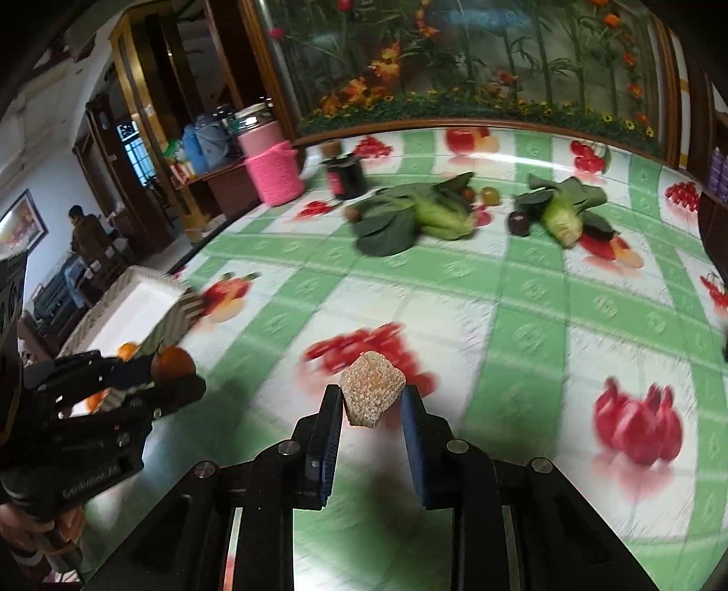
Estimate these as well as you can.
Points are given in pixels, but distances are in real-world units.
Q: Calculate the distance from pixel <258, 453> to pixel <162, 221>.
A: 396.3 cm
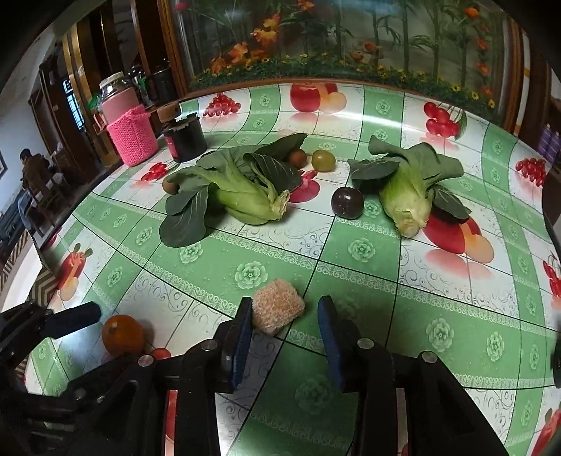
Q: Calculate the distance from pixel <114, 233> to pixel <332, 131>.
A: 31.8 cm
